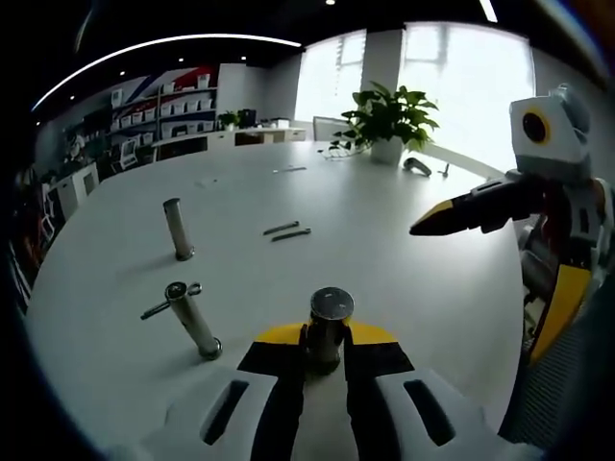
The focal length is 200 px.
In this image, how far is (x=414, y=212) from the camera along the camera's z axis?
36.2cm

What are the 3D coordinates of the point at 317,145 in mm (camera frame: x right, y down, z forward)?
(-25, -494, 1046)

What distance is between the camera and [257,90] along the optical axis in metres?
4.15

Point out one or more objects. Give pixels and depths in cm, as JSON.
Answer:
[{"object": "fitted pin", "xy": [189, 320], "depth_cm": 8.5}, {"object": "upright metal pin", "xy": [332, 307], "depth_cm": 8.9}]

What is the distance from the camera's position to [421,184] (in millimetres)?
567

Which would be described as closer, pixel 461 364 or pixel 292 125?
pixel 461 364

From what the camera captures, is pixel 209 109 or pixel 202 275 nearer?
pixel 202 275

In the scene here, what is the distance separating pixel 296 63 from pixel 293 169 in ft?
14.68

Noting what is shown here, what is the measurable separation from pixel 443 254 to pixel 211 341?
0.916 ft

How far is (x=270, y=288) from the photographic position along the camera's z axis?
173 millimetres

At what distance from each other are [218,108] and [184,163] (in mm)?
4697

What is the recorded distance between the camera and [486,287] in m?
0.19

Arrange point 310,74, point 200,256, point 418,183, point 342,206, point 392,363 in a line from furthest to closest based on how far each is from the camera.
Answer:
point 310,74, point 418,183, point 342,206, point 200,256, point 392,363

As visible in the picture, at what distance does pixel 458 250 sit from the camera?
260mm

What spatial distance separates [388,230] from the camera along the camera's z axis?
0.29 metres

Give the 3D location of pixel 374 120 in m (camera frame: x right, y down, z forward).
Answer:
(0.202, -0.445, 0.683)

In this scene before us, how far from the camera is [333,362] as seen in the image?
0.11 m

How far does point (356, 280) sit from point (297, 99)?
4485 millimetres
